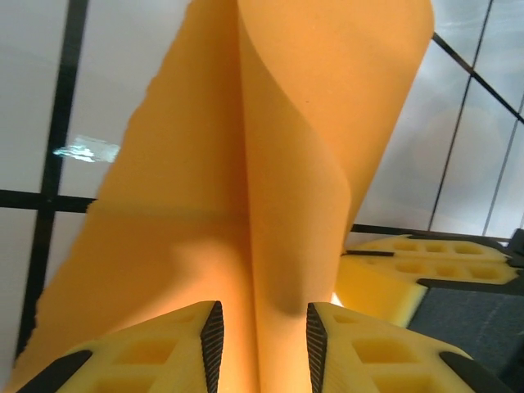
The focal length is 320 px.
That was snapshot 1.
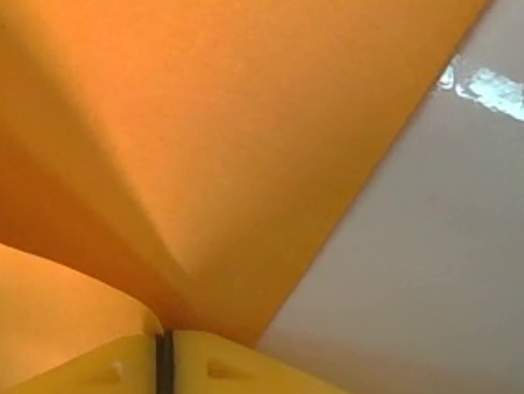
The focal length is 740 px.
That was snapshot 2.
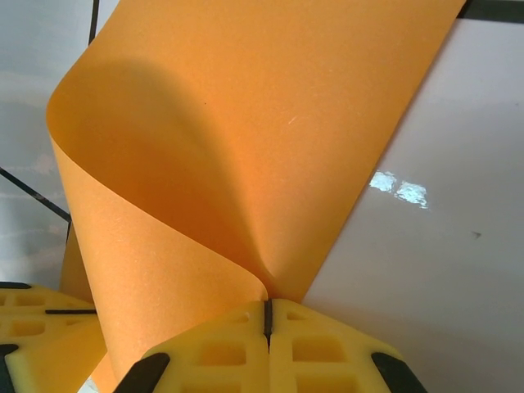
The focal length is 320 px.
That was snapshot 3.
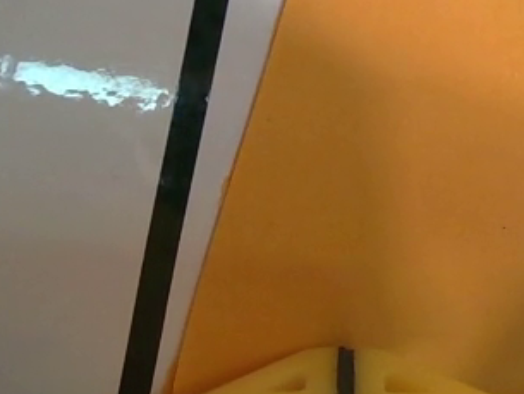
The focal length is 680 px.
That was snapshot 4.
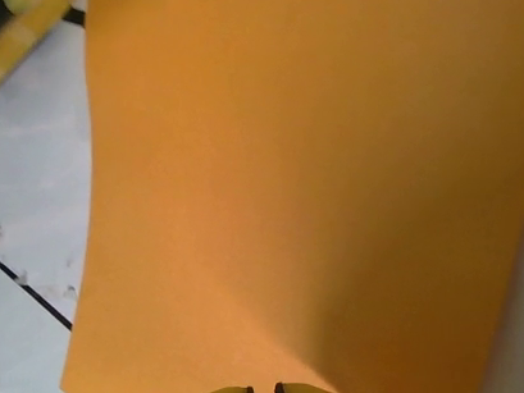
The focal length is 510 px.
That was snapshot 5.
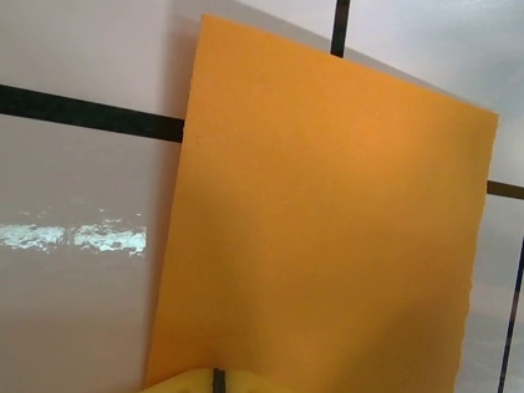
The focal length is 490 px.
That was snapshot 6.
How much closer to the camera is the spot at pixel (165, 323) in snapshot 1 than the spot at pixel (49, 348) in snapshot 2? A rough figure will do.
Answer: 24mm.
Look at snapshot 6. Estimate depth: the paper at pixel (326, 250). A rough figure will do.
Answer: Approx. 108mm.
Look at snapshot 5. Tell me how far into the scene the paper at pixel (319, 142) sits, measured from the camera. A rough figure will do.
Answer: Approx. 91mm.
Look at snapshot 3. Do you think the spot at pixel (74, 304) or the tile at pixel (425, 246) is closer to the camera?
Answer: The tile at pixel (425, 246).
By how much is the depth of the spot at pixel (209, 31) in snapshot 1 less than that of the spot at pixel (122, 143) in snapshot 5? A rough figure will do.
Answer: 35mm.
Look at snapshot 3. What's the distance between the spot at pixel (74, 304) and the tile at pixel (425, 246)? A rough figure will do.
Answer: Approx. 137mm.
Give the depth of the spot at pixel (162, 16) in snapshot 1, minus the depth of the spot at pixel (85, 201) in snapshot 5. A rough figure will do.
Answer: -61mm.
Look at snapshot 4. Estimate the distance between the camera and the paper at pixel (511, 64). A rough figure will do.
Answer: Approx. 100mm.
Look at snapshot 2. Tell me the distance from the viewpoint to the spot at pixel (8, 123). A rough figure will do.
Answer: Approx. 97mm.
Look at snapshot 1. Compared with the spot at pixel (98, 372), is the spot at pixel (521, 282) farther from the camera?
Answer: Yep.
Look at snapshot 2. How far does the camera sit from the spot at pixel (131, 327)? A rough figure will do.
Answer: Approx. 95mm.
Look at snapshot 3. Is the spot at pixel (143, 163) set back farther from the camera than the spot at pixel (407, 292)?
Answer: Yep.
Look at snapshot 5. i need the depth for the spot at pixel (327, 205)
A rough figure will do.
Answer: Approx. 92mm.
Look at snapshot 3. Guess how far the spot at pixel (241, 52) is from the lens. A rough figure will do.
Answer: Approx. 89mm.
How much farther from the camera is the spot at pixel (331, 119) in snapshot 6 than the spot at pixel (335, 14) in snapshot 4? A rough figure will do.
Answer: 24mm.
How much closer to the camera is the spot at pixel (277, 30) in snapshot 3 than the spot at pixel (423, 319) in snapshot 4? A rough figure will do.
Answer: 21mm.
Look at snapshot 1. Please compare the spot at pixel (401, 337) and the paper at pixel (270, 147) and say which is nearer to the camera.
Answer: The spot at pixel (401, 337).
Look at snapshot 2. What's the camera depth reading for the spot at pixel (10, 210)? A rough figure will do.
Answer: Approx. 100mm.
